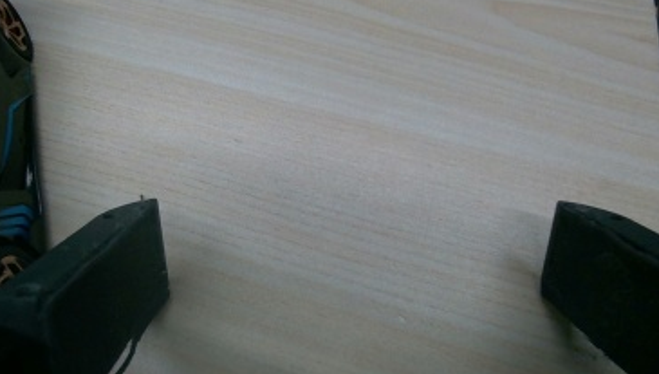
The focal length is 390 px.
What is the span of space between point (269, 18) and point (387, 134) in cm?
6.3

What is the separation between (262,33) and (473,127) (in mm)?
78

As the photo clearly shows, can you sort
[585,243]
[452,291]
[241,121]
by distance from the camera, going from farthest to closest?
[241,121], [452,291], [585,243]

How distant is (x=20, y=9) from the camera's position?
14.1cm

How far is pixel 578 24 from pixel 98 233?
16.3 centimetres

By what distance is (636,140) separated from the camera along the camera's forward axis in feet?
0.389

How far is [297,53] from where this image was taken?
13.3 cm

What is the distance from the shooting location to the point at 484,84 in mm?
128

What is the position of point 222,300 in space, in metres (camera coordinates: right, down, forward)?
(-0.026, 0.028, 0.095)

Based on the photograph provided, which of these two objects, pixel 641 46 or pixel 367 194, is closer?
pixel 367 194

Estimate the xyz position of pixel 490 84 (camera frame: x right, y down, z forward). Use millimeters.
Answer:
(52, -33, 128)

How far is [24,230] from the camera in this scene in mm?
92

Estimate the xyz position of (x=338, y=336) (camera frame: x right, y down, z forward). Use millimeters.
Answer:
(2, 35, 91)

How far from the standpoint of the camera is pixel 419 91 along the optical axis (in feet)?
0.413

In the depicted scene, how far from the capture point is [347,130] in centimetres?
11.8

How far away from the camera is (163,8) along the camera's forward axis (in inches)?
5.61

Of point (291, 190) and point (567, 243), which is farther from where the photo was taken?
point (291, 190)

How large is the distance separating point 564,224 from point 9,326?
0.308ft

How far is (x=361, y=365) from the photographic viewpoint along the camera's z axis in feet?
0.291

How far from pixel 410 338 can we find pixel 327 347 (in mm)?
19

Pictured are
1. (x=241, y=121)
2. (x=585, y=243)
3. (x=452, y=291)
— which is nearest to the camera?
(x=585, y=243)

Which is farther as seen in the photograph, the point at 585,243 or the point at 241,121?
the point at 241,121
